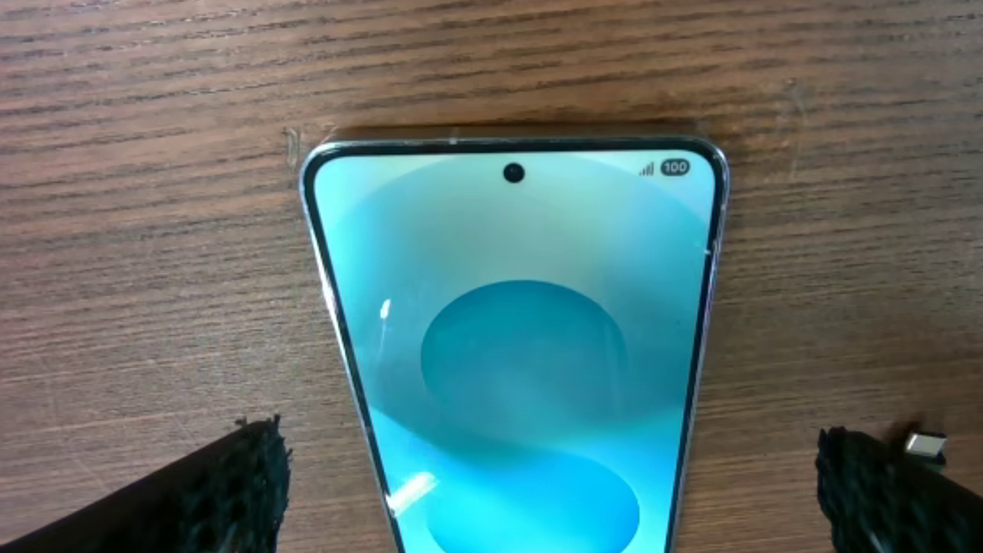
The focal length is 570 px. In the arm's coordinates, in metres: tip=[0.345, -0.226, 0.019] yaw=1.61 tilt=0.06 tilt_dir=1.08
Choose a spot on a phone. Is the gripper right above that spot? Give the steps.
Phone: pixel (518, 247)
Where the gripper would land: (554, 371)
Error right in the picture: about -0.007 m
Error up in the picture: about 0.028 m
Picture right, in the arm's axes = (cos(yaw), sin(yaw)) = (cos(1.61), sin(1.61)) = (-0.039, 0.999)
Picture up, in the arm's axes = (-sin(yaw), cos(yaw)) = (-0.999, -0.039)
Move = error right * picture right + error up * picture up = -0.007 * (-0.039, 0.999) + 0.028 * (-0.999, -0.039) = (-0.028, -0.008) m
Target = tip + move = (0.345, -0.226) + (-0.028, -0.008) = (0.317, -0.234) m
Length of the move = sqrt((-0.028)^2 + (-0.008)^2) = 0.029 m
Lined up (within 0.02 m)? 0.029 >= 0.02, so no
